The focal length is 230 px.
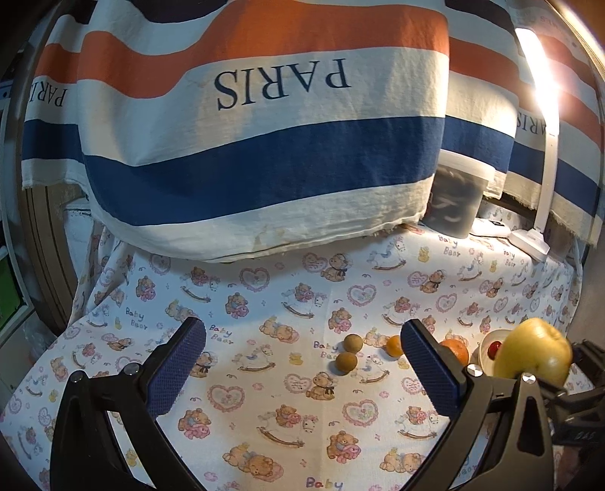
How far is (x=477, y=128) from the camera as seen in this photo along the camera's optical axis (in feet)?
0.776

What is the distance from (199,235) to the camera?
192 mm

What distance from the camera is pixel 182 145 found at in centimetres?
16.5

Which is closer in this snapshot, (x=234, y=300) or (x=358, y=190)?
(x=358, y=190)

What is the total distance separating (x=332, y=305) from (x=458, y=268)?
0.174 m

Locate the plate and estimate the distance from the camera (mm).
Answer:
[486,340], 242 mm

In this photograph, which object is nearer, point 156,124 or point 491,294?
point 156,124

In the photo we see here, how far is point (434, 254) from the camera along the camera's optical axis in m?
0.248

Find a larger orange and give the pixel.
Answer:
(454,349)

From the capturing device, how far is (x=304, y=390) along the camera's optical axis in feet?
0.670

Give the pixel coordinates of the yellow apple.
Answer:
(533, 353)

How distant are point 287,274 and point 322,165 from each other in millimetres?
133

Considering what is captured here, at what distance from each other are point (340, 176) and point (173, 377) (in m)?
0.188

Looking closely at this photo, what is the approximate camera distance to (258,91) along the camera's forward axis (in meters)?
0.165

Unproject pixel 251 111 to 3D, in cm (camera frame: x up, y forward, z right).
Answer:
(12.2, 17.1, -4.3)

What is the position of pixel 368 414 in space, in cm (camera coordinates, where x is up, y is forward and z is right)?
(-15.8, 17.9, 6.6)

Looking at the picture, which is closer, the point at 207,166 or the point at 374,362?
the point at 207,166

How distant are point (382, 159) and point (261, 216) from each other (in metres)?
0.121

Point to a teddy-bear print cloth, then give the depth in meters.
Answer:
[265,378], 0.214 meters

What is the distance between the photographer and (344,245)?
251 mm

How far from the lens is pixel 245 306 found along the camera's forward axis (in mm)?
280
